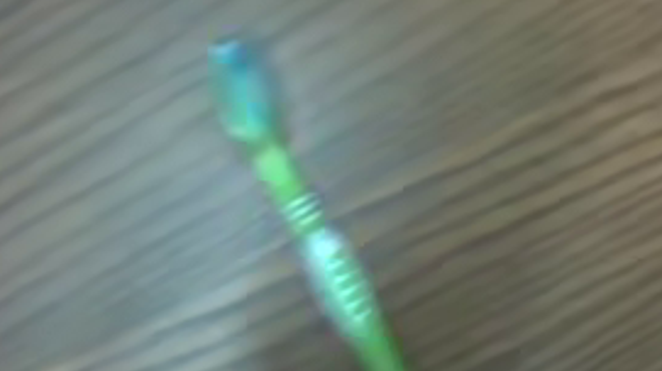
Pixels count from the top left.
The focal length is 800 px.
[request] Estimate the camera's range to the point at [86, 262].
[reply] 11 inches
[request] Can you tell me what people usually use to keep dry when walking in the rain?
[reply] People usually use an umbrella or a raincoat.
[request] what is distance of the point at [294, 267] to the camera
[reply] 11 inches
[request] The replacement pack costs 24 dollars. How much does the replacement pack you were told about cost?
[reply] The replacement pack costs 24 dollars.
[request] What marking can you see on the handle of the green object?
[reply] The handle has rows of short raised ridges across it.
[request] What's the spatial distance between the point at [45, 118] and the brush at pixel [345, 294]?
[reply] 5 inches
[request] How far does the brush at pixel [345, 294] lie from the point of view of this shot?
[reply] 10 inches
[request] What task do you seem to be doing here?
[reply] It's not clear, but I may be getting ready to pick up the green toothbrush.
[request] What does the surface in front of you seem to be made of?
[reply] It looks like wood or a wood-look material.
